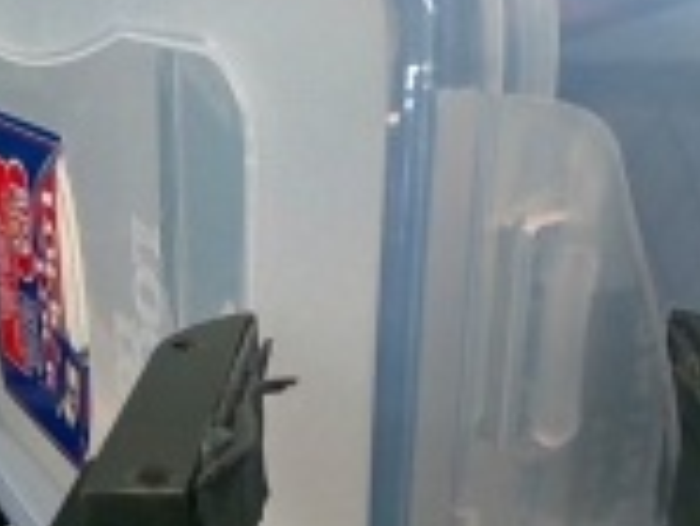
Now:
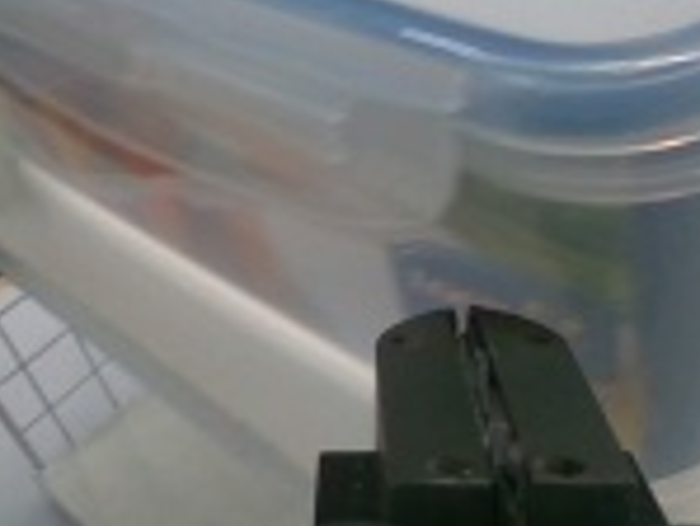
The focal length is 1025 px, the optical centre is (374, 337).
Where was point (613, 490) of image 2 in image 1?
on the gripper
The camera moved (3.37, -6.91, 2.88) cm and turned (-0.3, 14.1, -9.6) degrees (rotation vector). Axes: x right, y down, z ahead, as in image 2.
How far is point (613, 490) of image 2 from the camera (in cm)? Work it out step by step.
Same point in image 1: it moves with the camera, so can't triangulate
Estimated depth ≈ 7.9 cm
